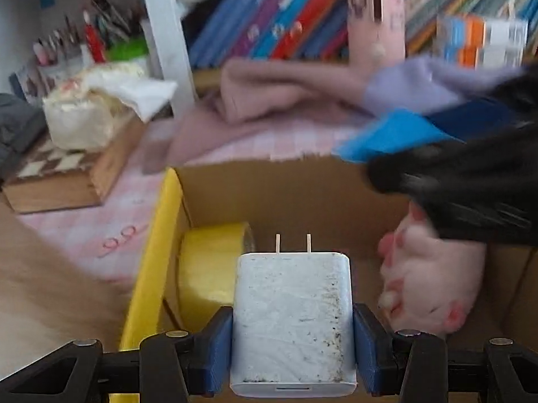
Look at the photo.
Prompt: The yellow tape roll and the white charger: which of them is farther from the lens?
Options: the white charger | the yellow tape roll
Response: the yellow tape roll

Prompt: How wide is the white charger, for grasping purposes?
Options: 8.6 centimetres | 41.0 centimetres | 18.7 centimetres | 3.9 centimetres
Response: 3.9 centimetres

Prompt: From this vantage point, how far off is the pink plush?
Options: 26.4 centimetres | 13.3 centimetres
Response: 26.4 centimetres

